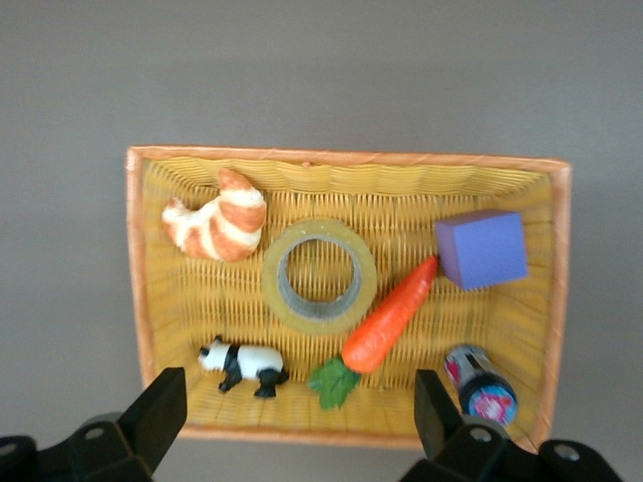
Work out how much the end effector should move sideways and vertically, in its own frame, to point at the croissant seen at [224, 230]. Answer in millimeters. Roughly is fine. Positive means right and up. -84, 58
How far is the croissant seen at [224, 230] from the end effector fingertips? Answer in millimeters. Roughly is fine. 230
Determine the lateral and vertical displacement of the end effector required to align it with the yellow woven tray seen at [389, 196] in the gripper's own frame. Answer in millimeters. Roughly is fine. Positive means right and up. 77, 92
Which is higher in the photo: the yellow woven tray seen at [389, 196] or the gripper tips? the yellow woven tray seen at [389, 196]
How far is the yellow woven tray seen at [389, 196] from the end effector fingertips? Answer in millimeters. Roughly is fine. 276
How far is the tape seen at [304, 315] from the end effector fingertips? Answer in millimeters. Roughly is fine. 217
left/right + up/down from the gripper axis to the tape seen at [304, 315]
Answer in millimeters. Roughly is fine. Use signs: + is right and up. -9, -26
